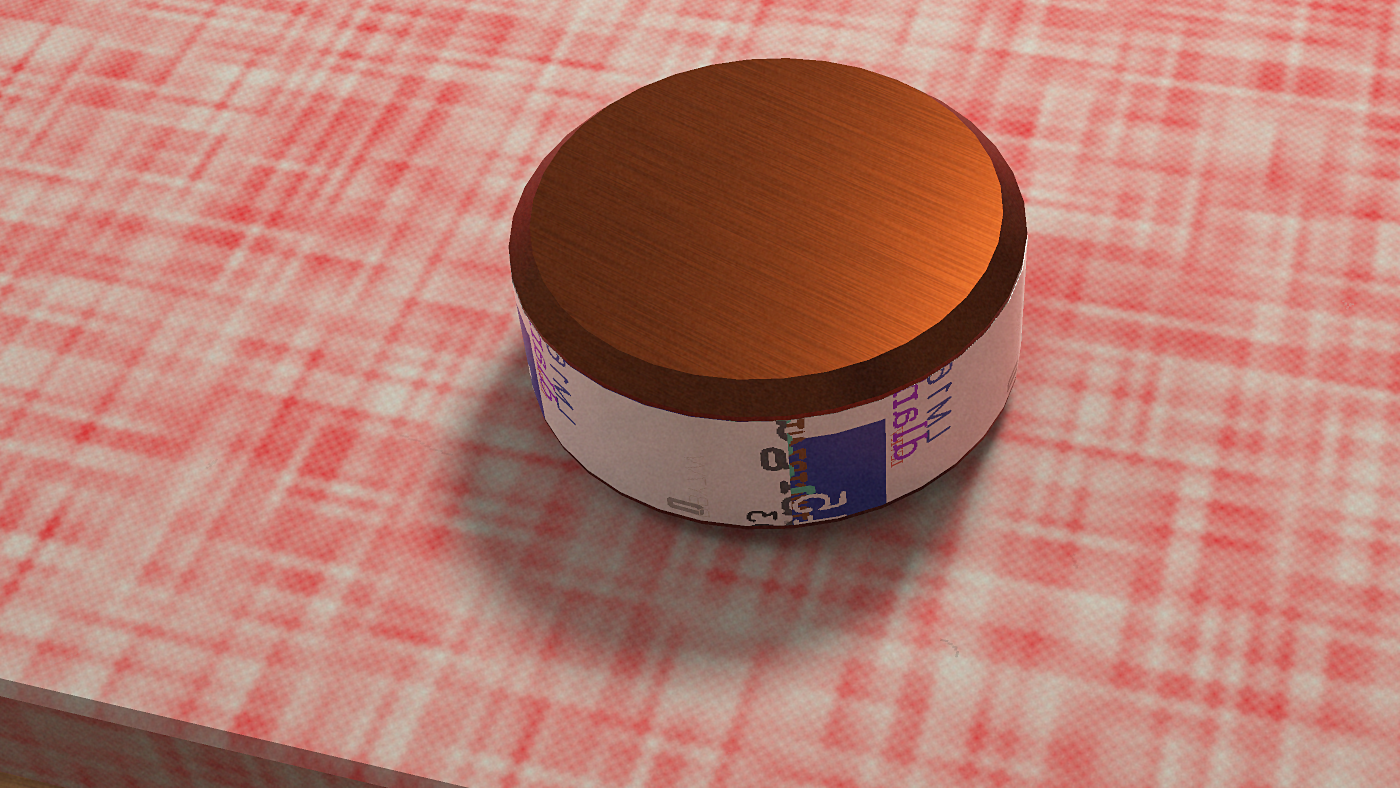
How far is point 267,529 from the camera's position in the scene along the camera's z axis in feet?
1.118

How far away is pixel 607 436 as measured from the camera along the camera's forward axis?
325mm

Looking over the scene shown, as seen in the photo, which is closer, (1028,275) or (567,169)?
(567,169)

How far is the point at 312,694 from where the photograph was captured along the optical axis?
0.317m

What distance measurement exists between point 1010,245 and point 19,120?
213 millimetres

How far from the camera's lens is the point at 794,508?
32.4 cm

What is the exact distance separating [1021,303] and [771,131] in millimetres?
51

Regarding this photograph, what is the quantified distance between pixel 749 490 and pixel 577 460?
0.112 feet

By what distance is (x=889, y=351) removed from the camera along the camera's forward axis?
0.310m

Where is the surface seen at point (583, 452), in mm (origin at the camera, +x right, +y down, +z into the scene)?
(-19, 10, 335)

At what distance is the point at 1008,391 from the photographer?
13.44 inches

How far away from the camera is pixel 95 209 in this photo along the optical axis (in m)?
0.399

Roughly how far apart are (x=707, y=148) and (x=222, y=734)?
0.405 ft

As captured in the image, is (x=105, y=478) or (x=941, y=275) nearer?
(x=941, y=275)

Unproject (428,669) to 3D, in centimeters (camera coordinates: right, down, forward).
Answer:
(-4.2, 4.3, 31.9)

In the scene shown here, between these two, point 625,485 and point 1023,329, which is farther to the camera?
point 1023,329

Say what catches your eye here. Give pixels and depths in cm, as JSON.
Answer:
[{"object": "can", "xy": [771, 292], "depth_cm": 32.0}]

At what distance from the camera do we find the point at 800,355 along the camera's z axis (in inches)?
12.22
